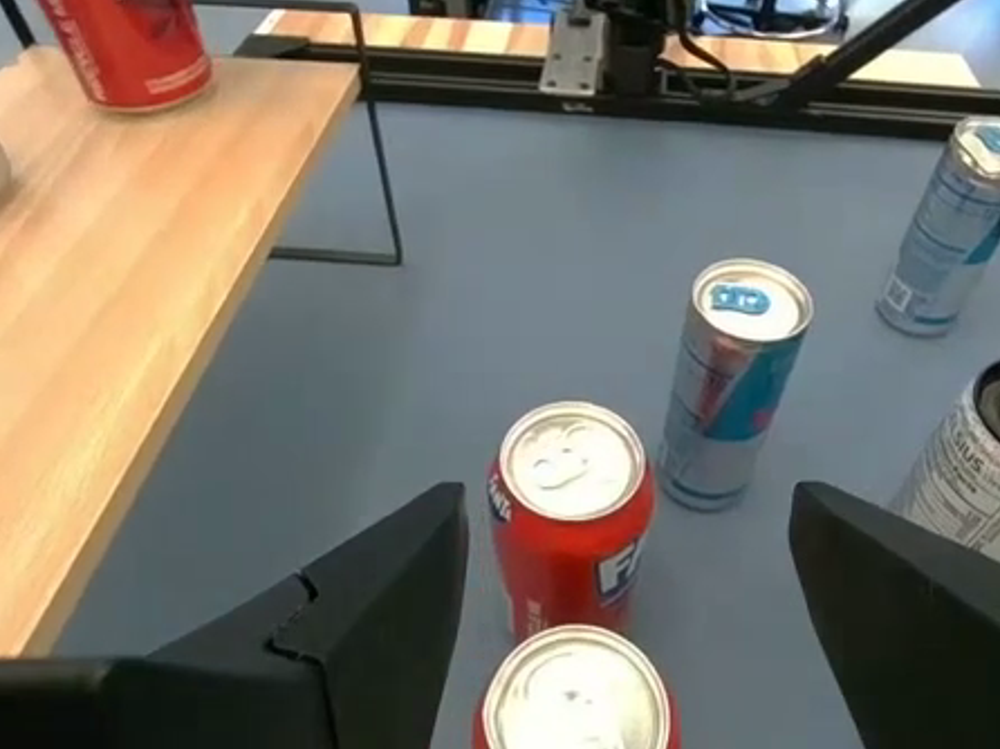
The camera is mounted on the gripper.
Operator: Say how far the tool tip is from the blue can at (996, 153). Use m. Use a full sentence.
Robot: The blue can at (996, 153) is located 0.413 m from the end effector's fingertips.
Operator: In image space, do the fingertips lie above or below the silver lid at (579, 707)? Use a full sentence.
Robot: In the camera image, the fingertips are above the silver lid at (579, 707).
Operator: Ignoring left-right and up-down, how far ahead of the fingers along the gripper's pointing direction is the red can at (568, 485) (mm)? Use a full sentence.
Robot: The axial distance from the jaws to the red can at (568, 485) is 137 mm.
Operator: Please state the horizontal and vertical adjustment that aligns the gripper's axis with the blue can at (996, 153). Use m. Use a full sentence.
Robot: The gripper should go 0.236 m to the right and 0.040 m up.
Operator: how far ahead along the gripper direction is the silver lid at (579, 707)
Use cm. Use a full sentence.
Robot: Moving straight along its axis, the tool tip reaches the level of the silver lid at (579, 707) after 6.3 cm.
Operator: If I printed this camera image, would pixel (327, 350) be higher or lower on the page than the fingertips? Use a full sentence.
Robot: In the camera image, pixel (327, 350) appears higher than the fingertips.
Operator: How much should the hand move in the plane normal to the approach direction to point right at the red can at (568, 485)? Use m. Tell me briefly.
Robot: Go 0.009 m to the left and 0.067 m down.
